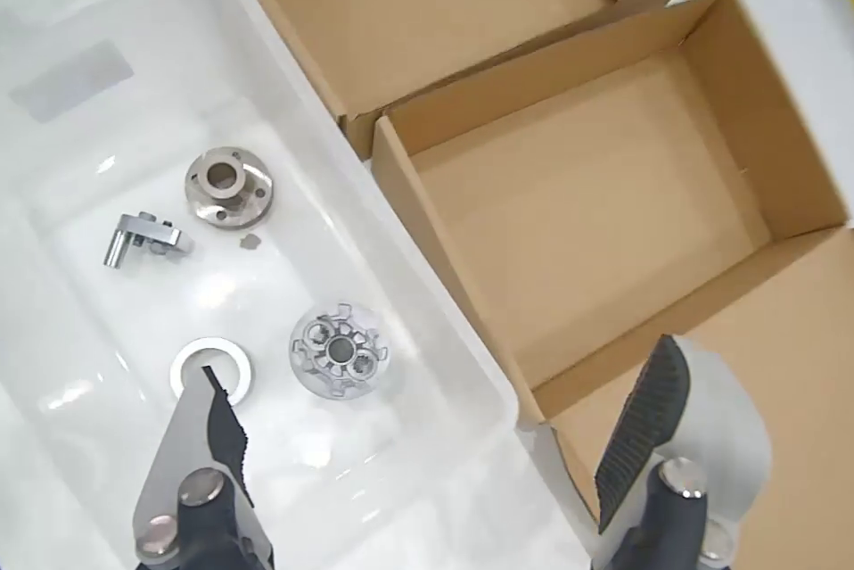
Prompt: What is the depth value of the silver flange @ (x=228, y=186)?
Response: approximately 295 millimeters

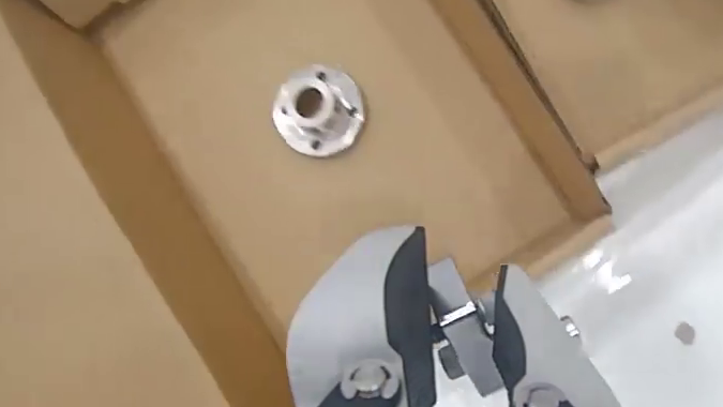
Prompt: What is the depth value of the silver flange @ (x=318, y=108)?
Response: approximately 314 millimeters

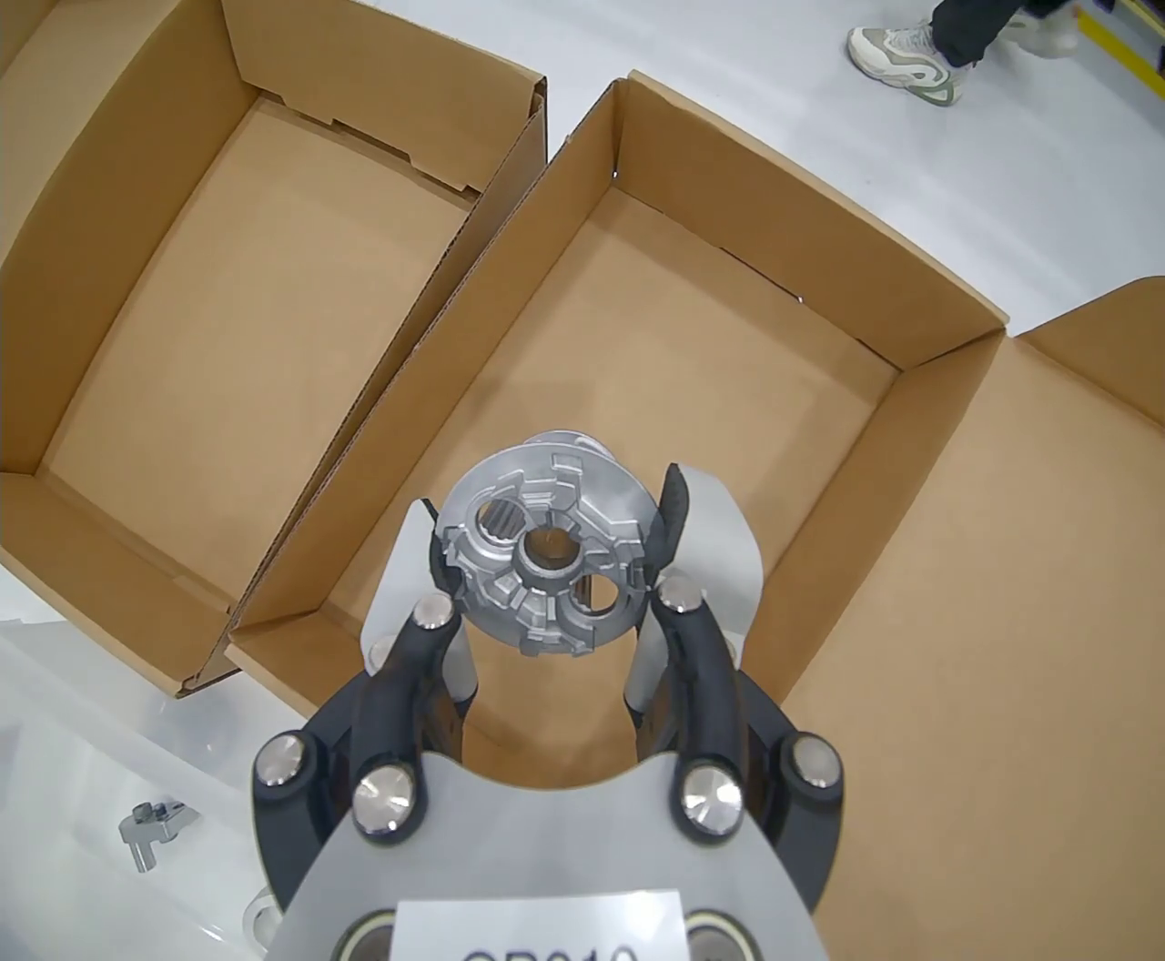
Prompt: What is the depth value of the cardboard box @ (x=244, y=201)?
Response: approximately 260 millimeters

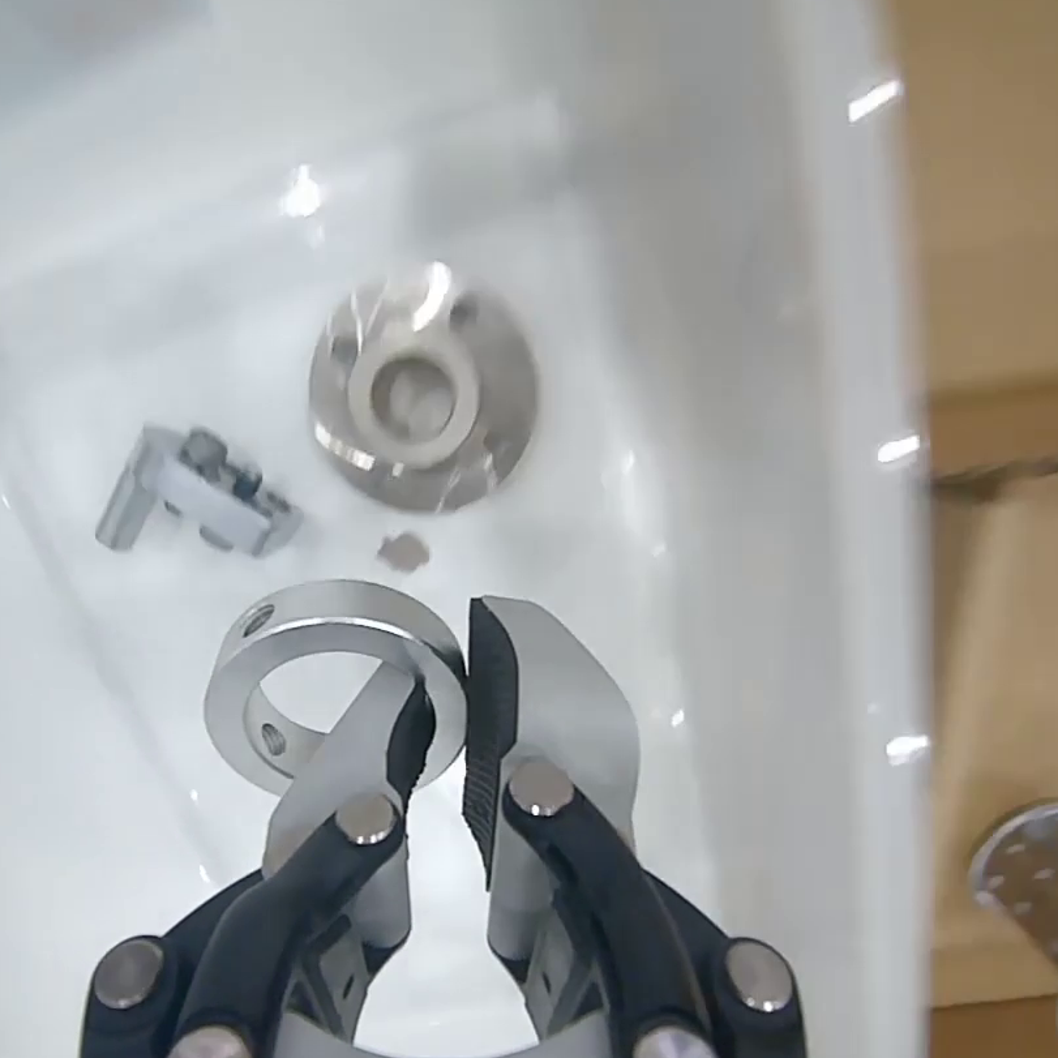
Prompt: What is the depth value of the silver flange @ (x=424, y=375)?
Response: approximately 170 millimeters

